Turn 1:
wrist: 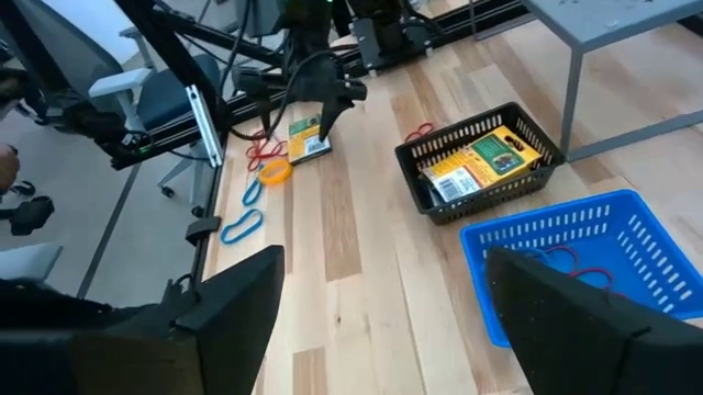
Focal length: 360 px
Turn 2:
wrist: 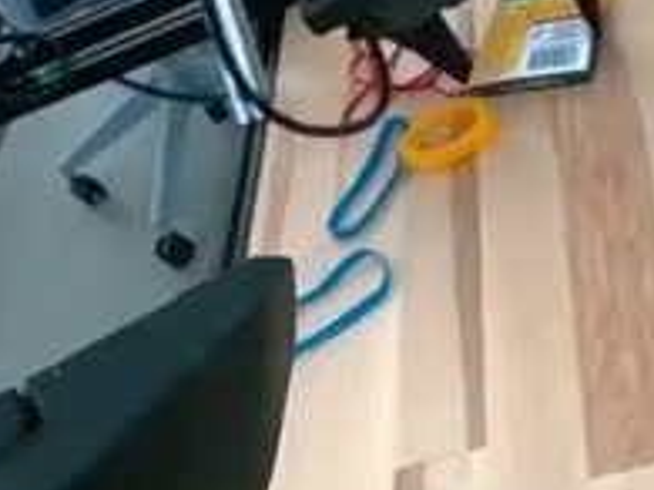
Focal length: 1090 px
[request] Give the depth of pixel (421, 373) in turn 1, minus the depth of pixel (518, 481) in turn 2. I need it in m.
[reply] -0.114
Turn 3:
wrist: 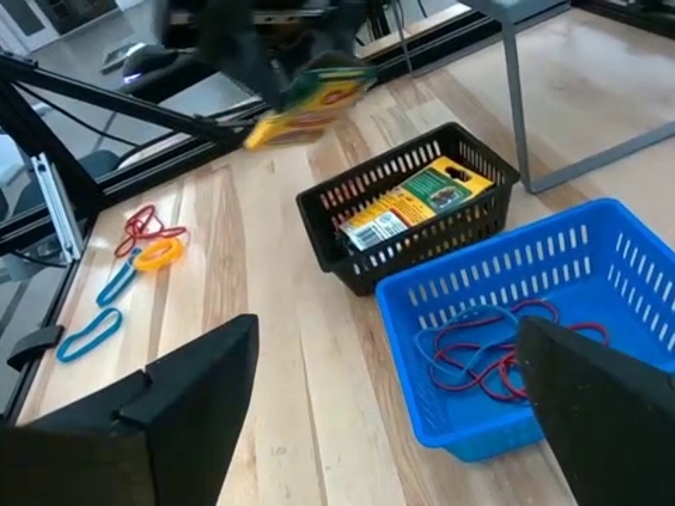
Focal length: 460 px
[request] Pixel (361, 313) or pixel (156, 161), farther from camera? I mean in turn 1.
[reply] pixel (156, 161)
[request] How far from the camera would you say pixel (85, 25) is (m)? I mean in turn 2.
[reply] 0.854
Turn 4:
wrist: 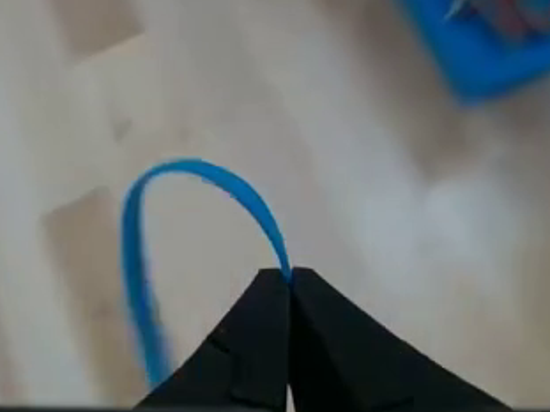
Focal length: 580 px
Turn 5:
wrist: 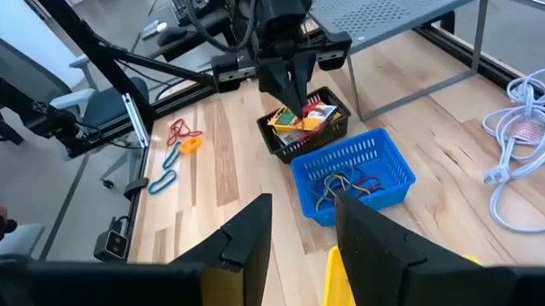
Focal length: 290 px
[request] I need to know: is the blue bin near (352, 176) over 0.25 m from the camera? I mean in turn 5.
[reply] yes
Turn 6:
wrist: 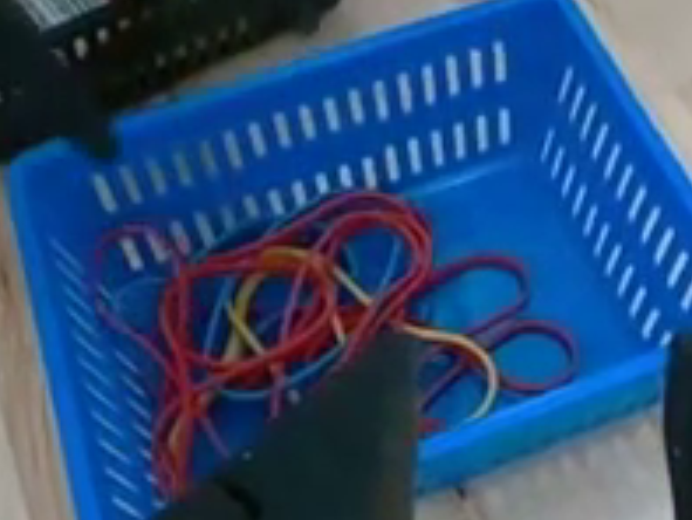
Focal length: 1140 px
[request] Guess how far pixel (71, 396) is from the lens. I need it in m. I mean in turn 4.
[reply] 0.258
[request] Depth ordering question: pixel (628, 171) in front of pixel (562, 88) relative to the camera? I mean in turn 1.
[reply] yes
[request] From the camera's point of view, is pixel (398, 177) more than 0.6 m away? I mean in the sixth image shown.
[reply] no
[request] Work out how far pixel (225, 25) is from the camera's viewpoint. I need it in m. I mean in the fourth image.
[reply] 0.306
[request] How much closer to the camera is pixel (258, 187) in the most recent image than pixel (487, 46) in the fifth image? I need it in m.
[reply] 1.478
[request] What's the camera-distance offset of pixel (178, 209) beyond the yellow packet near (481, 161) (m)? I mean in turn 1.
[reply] 1.538
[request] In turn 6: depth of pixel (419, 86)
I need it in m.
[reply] 0.311
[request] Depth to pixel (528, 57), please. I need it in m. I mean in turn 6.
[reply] 0.312
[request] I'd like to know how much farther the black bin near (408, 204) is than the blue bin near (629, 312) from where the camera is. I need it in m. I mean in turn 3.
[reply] 0.102
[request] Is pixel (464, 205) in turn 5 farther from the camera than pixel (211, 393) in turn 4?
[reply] yes
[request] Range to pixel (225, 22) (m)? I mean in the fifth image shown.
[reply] 1.084
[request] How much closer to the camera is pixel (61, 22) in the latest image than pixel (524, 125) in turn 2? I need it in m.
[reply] 0.242
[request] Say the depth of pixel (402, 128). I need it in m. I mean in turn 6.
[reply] 0.319
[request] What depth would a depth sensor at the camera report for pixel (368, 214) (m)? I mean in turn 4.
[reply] 0.274
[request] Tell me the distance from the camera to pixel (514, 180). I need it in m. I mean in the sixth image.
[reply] 0.334
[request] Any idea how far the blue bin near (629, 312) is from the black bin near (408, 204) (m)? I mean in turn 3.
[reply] 0.173
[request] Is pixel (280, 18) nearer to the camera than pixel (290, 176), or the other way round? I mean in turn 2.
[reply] pixel (290, 176)
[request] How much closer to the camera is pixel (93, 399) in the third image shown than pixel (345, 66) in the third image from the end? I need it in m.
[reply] 0.232
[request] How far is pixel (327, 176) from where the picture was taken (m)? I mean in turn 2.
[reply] 0.624
